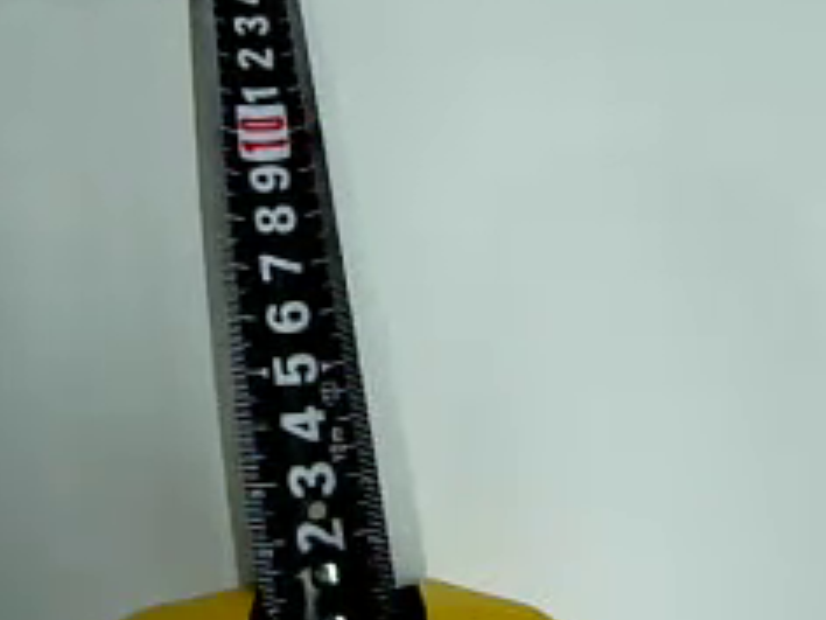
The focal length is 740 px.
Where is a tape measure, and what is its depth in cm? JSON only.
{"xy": [302, 443], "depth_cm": 11.7}
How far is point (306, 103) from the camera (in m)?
0.149
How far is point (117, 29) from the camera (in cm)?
17.9
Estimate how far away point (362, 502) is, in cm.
11.3
